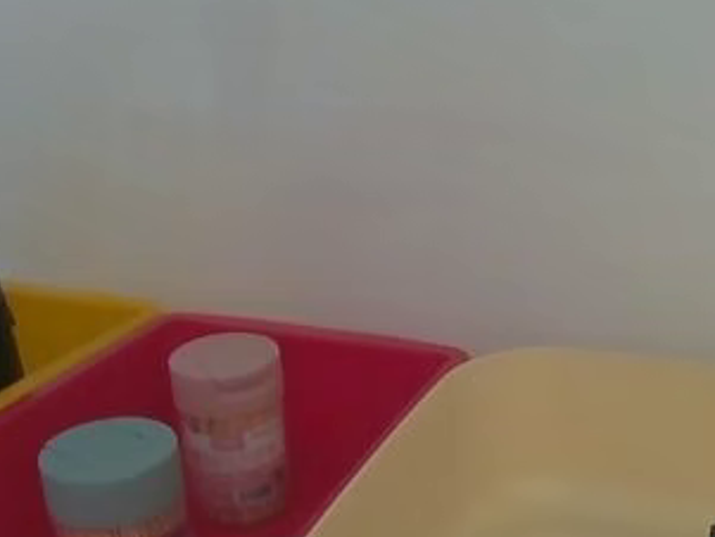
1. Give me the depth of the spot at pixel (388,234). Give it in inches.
Roughly 20.7 in.
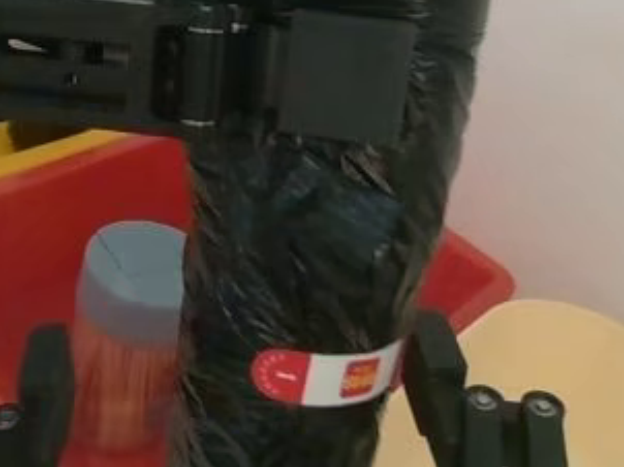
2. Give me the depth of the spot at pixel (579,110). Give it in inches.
Roughly 16.3 in.
